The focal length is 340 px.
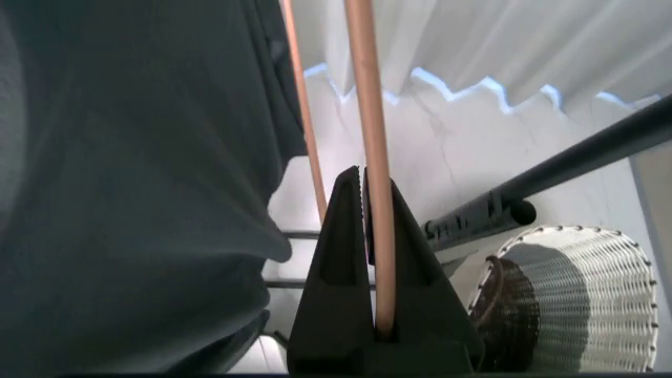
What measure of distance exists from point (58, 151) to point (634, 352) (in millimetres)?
837

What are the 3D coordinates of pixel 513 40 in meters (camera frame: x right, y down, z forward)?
(0.510, -0.421, 0.943)

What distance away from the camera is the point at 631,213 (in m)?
1.121

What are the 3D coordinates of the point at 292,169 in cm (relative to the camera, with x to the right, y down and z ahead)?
(-13.3, -6.4, 109.4)

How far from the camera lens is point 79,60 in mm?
177

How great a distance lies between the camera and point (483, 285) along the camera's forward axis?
1.764 ft

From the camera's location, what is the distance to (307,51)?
1.079m

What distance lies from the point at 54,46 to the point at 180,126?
0.110 m

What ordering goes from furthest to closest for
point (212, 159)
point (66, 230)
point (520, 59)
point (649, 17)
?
point (520, 59), point (649, 17), point (212, 159), point (66, 230)

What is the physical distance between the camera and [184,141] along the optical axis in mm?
273

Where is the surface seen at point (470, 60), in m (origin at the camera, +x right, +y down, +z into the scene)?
(0.425, -0.399, 1.038)

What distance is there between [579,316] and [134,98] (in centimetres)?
90.7

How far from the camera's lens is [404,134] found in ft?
3.762

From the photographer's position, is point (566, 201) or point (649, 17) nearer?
point (649, 17)

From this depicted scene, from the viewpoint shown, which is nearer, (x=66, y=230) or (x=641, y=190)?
(x=66, y=230)

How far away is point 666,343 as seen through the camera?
1.002 metres

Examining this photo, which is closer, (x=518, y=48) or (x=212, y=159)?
(x=212, y=159)

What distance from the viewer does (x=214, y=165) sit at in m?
0.329

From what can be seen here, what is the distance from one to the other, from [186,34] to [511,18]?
0.877 meters

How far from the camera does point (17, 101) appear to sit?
0.145 meters

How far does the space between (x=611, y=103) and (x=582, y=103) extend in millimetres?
137

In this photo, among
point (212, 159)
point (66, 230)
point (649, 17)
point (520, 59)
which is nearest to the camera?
point (66, 230)

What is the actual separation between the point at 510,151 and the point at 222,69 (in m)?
1.099
